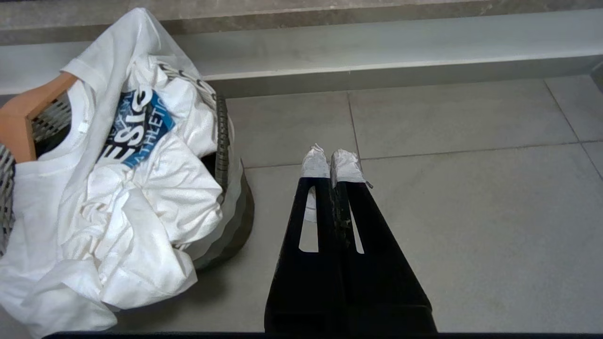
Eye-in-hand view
(1) How much distance separates the camera from the spot at x=572, y=221? Report lengths in millimeters.
Solution: 677 mm.
(2) Let me know the depth of the spot at x=547, y=235. Report lengths in millimeters.
Solution: 664 mm.
(3) Is it the spot at x=207, y=199 or the spot at x=462, y=220 that's closer to the camera?
Solution: The spot at x=207, y=199.
(4) Judge whether the spot at x=478, y=45 lies more than 1000 mm away from the camera. Write 1 for yes and 0 for no.
Solution: 0
(5) camera to the spot at x=83, y=319 distance pls
Report lengths in millimeters.
Solution: 337 mm.
(6) Please tell me the depth of the spot at x=567, y=195 as seen from the camera. Report lengths in millimeters.
Solution: 708 mm.
(7) Next, the distance between the spot at x=547, y=235 and the spot at x=478, y=45. Report lengths in millimeters.
Solution: 486 mm.
